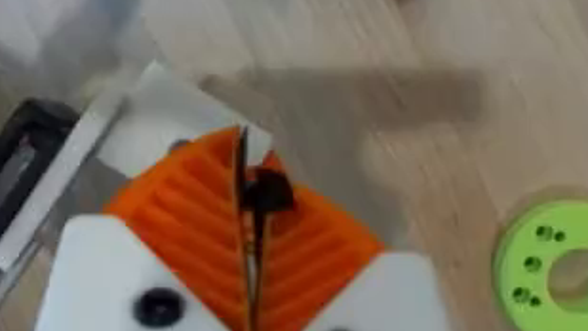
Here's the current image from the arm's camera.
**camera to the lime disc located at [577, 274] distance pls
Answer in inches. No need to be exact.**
17 inches.

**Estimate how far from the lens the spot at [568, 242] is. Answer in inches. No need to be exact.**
16 inches.

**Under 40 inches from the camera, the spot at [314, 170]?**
Yep.

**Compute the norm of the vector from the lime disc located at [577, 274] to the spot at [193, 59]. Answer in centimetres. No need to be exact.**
26 centimetres.

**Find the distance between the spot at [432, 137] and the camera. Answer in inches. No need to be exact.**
17 inches.

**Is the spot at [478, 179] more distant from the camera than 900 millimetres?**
Nope.

